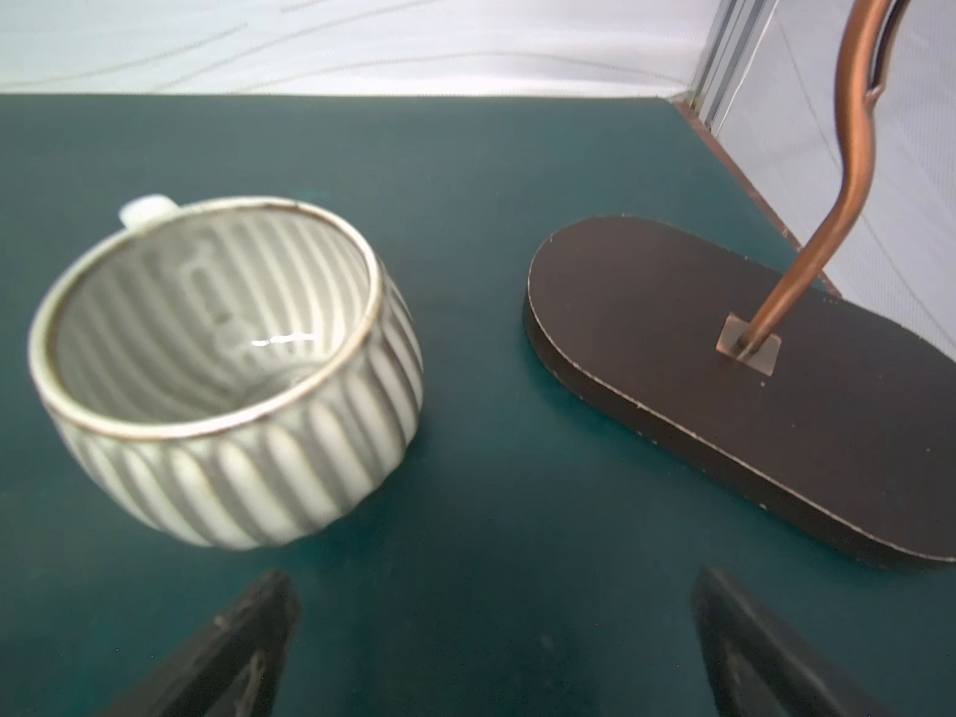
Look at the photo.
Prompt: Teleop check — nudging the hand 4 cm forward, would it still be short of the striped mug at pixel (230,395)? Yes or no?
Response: Yes.

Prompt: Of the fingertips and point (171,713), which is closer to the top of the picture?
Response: The fingertips.

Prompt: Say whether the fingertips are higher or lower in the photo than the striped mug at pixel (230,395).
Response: Lower.

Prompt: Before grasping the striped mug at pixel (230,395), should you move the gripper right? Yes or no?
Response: No.

